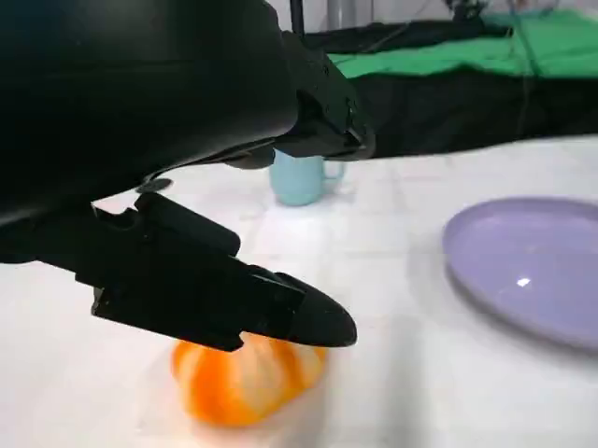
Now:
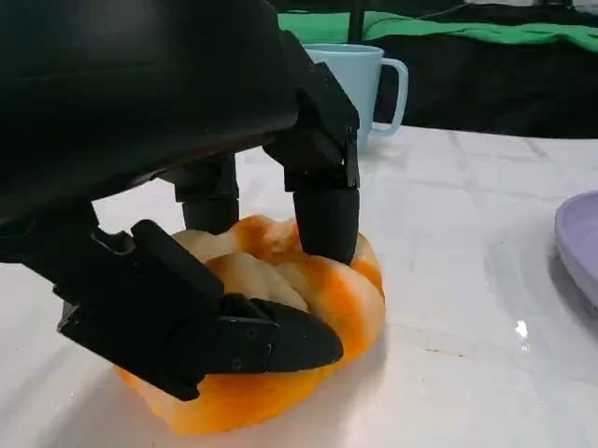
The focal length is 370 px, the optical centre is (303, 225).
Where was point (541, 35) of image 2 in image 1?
[447, 64]
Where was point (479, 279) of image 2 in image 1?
[403, 277]
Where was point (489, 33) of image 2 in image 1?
[408, 67]
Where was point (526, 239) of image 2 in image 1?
[435, 243]
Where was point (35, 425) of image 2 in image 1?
[170, 403]
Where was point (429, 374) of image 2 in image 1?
[372, 339]
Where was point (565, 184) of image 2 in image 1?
[468, 193]
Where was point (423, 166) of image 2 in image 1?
[368, 197]
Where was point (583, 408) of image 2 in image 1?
[452, 340]
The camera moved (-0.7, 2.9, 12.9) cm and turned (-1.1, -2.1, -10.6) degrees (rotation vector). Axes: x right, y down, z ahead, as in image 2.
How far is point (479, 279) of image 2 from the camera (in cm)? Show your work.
Same point in image 1: (403, 277)
Lens distortion: small
Corrected for the turn = (403, 277) rotated by (1.1, 2.1, 10.6) degrees = (407, 289)
Parallax in x = 407 - 479 = -72 px
Pixels from centre = 407 - 303 = 104 px
Depth = (focal length * move right - pixels from centre * move ahead) / parallax = (370 * (-0.7) - 104 * 12.9) / (-72) = (-259 - 1341.6) / (-72) = -1600.6 / (-72) = 22.2 cm
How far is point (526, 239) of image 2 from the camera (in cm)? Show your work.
Same point in image 1: (435, 243)
Lens distortion: small
Corrected for the turn = (435, 243) rotated by (1.1, 2.1, 10.6) degrees = (445, 262)
Parallax in x = 445 - 526 = -81 px
Pixels from centre = 445 - 303 = 142 px
Depth = (focal length * move right - pixels from centre * move ahead) / parallax = (370 * (-0.7) - 142 * 12.9) / (-81) = (-259 - 1831.8) / (-81) = -2090.8 / (-81) = 25.8 cm
